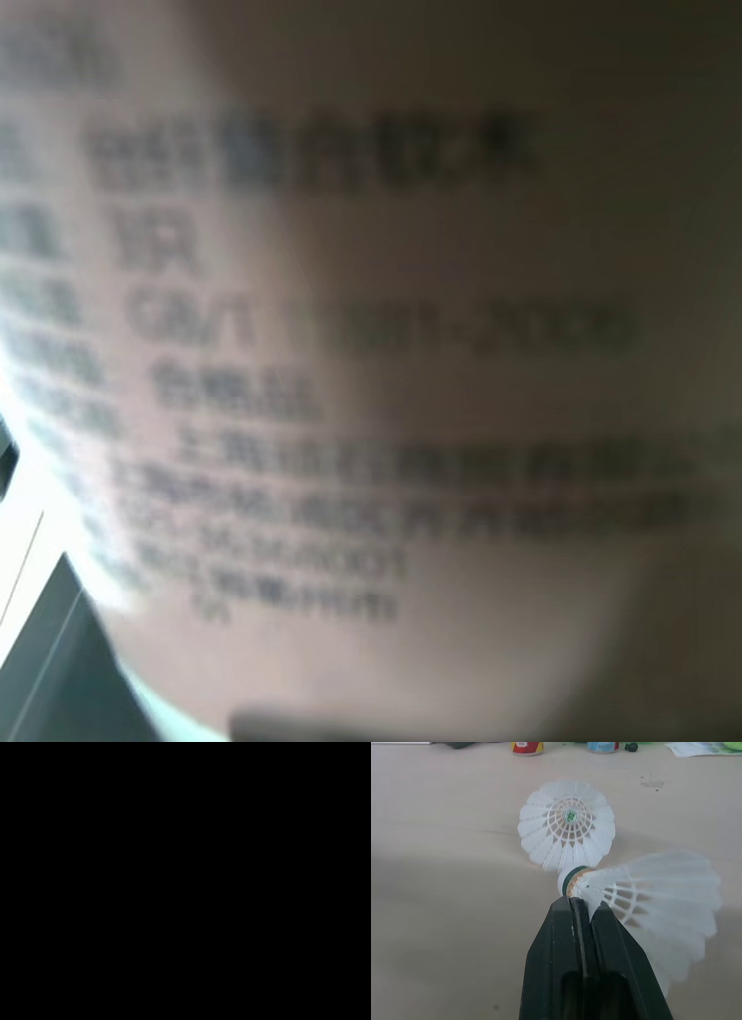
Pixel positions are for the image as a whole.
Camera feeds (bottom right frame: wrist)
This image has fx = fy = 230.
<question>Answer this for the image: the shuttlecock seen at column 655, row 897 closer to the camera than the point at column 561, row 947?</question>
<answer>no</answer>
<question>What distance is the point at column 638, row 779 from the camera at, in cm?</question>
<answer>27.7 cm</answer>
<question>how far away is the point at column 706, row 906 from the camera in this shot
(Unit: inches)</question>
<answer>4.3 in</answer>
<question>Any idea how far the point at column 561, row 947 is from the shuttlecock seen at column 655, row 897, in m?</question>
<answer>0.074 m</answer>
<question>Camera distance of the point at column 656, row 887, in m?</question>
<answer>0.119 m</answer>
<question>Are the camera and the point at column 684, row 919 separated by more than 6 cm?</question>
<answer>yes</answer>
